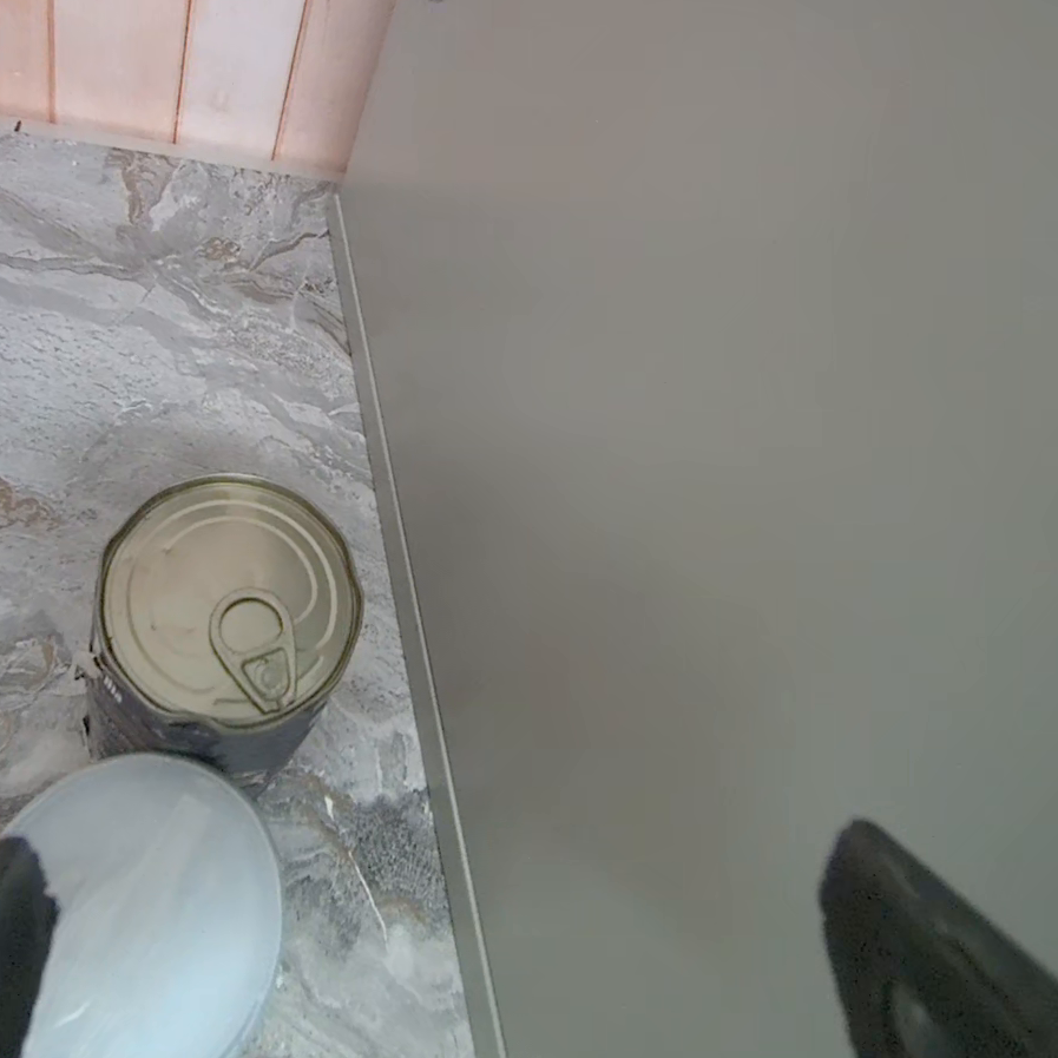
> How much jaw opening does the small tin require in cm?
7.0 cm
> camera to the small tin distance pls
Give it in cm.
22.4 cm
